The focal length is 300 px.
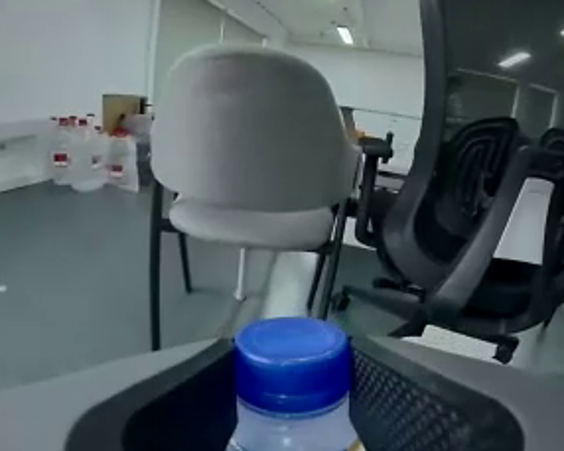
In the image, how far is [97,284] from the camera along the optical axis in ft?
3.488

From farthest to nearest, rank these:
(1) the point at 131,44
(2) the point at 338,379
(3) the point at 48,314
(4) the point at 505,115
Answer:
(1) the point at 131,44 > (3) the point at 48,314 > (4) the point at 505,115 > (2) the point at 338,379

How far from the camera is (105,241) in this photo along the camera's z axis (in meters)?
1.388

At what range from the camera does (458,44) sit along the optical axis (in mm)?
398

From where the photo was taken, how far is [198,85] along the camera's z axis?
40.1 cm

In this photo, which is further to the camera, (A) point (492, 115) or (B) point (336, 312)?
(B) point (336, 312)

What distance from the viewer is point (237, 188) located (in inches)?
19.49

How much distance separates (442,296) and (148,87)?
3.619 metres

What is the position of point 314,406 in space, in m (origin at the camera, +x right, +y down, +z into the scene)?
(0.010, 0.058, 0.088)

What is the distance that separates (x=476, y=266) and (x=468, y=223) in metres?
0.103

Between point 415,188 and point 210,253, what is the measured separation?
3.540ft

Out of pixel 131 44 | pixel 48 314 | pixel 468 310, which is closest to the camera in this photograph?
pixel 468 310

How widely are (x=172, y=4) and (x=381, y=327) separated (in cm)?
406.3

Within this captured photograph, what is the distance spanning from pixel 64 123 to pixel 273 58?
233.4 centimetres

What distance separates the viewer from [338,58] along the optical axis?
4.847m

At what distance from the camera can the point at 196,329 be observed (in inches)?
36.61

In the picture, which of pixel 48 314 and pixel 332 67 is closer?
pixel 48 314

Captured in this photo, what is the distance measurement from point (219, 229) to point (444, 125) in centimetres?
50.5

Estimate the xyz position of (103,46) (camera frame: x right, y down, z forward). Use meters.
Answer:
(-1.748, -1.698, 2.331)

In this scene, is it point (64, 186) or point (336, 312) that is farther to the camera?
point (64, 186)

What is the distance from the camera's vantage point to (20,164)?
184.2 cm

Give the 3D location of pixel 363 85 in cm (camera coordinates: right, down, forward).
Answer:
(143.9, -245.0, 476.0)

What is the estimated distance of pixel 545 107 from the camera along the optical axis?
1.334 ft
